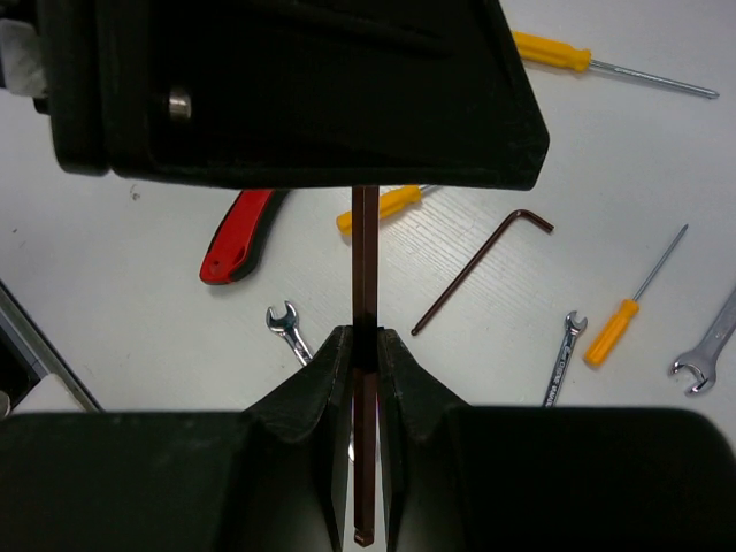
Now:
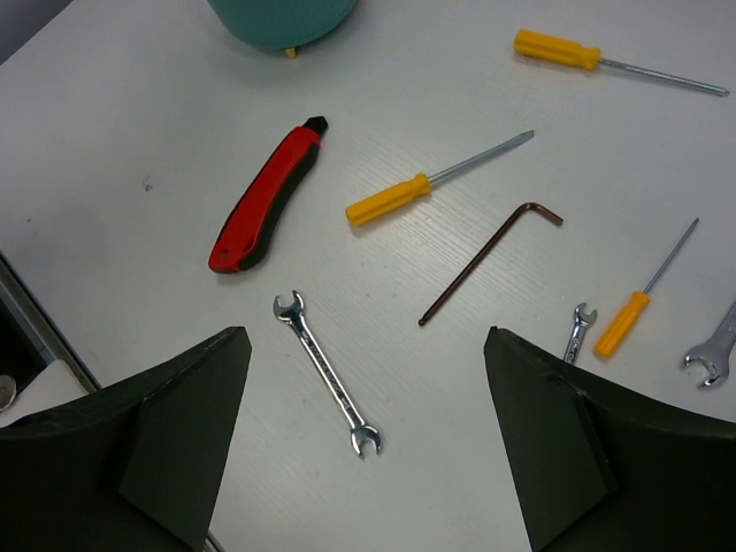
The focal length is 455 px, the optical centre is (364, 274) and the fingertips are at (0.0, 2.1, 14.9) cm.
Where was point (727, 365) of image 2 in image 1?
[714, 371]
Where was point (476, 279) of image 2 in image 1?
[468, 288]
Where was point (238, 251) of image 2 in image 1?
[229, 263]
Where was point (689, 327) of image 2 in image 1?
[677, 334]
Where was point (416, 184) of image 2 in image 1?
[407, 193]
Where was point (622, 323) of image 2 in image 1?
[612, 331]
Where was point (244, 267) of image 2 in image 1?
[235, 278]
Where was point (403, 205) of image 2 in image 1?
[393, 213]
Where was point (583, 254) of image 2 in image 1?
[574, 261]
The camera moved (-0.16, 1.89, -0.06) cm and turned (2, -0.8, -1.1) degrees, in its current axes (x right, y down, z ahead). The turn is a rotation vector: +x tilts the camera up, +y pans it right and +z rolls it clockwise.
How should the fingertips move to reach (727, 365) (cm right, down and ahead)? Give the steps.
In image 1: (714, 371)
Lens distortion: small
Without the rotation = (714, 371) rotated by (-2, 0.8, 1.1) degrees = (725, 396)
Parallax in y = 396 - 365 = 31 px
Pixels from centre = 396 - 274 = 122 px
Depth = (focal length * move down - pixels from centre * move ahead) / parallax = (455 * 1.89 - 122 * (-0.06)) / 31 = (859.95 - (-7.32)) / 31 = 867.27 / 31 = 28.0 cm
Right of the camera ≈ 22.7 cm
Down from the camera ≈ 5.7 cm
From the fingertips = (right, down, depth) - fingertips = (22.7, 5.7, 28.0) - (0.0, 2.1, 14.9) = (22.7, 3.6, 13.1) cm
Between the fingers? no
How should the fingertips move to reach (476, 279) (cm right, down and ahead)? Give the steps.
In image 1: (468, 288)
Lens distortion: small
Without the rotation = (468, 288) rotated by (-2, 0.8, 1.1) degrees = (474, 306)
Parallax in y = 306 - 279 = 27 px
Pixels from centre = 306 - 274 = 32 px
Depth = (focal length * move down - pixels from centre * move ahead) / parallax = (455 * 1.89 - 32 * (-0.06)) / 27 = (859.95 - (-1.92)) / 27 = 861.87 / 27 = 31.9 cm
Right of the camera = (x - centre x) * depth / focal length = (476 - 364) * 31.9 / 455 = 7.9 cm
Down from the camera = (y - centre y) * depth / focal length = (279 - 274) * 31.9 / 455 = 0.4 cm
From the fingertips = (right, down, depth) - fingertips = (7.9, 0.4, 31.9) - (0.0, 2.1, 14.9) = (7.9, -1.7, 17.0) cm
Between the fingers? no
